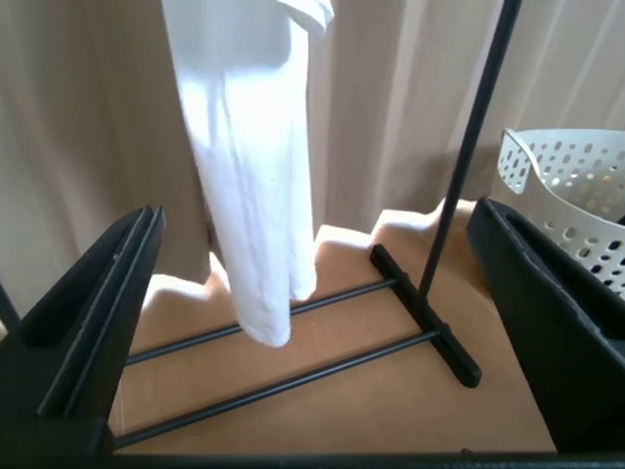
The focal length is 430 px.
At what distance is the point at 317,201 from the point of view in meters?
1.047

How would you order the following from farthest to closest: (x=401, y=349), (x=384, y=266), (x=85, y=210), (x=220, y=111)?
(x=384, y=266) > (x=401, y=349) > (x=85, y=210) > (x=220, y=111)

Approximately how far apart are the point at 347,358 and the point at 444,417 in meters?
0.209

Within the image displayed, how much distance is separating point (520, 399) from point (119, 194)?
883 millimetres

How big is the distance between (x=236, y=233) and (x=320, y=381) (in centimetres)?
52.5

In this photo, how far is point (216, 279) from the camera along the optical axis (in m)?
1.040

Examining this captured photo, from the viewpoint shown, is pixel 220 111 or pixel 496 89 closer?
pixel 220 111

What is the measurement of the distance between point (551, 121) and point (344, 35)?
709 mm

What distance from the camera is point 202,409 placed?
2.557 ft

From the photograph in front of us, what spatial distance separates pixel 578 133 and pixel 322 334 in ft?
2.480

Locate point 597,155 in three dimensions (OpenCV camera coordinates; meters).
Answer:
(0.671, -0.187, 1.045)

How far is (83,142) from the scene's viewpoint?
0.711m

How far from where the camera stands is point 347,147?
99.1 cm

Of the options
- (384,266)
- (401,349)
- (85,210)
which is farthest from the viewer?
(384,266)

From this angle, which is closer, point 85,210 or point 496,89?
point 85,210

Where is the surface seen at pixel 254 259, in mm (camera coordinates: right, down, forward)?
(-62, 27, 447)

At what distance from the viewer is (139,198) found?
0.851 meters

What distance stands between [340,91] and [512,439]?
29.14 inches

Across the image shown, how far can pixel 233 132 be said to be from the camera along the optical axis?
351 mm

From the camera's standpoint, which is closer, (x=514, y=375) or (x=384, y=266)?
(x=514, y=375)

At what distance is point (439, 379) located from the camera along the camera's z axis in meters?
0.868

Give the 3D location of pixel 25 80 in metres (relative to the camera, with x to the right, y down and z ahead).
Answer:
(-0.423, -0.228, 0.593)

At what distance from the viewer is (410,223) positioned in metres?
1.252
